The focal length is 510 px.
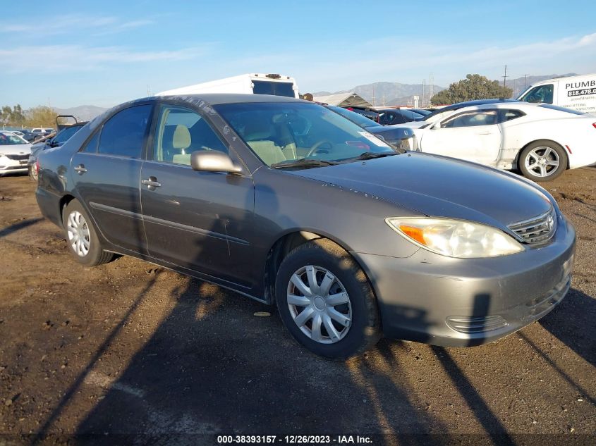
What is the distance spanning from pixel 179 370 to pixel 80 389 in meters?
0.56

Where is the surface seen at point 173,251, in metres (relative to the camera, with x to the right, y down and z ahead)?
(-0.96, 0.22, 3.91)

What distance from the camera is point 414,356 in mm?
3162

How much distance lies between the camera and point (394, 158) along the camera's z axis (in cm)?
389

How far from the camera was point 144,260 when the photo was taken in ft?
14.2

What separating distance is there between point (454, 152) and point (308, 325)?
23.9ft

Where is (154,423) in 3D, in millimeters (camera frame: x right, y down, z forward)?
(-726, 1016, 2568)

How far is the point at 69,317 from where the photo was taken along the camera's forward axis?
12.8 feet

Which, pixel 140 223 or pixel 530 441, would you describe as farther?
pixel 140 223

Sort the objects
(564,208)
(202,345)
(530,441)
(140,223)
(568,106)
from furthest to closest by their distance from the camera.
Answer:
(568,106), (564,208), (140,223), (202,345), (530,441)

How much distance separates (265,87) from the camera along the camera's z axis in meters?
13.7

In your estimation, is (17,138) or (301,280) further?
(17,138)

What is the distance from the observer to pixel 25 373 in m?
3.09

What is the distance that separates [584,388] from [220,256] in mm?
2343

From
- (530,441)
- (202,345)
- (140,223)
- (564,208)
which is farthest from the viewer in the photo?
(564,208)

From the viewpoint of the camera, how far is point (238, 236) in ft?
11.1

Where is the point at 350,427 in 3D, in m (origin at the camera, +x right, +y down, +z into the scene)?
(0.26, 1.00, 2.48)

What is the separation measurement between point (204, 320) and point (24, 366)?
3.91 feet

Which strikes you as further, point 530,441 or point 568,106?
point 568,106

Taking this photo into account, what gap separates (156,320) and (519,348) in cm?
253

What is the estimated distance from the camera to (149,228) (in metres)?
4.03

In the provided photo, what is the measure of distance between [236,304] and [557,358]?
2.28 m

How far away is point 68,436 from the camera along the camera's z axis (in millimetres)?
2488
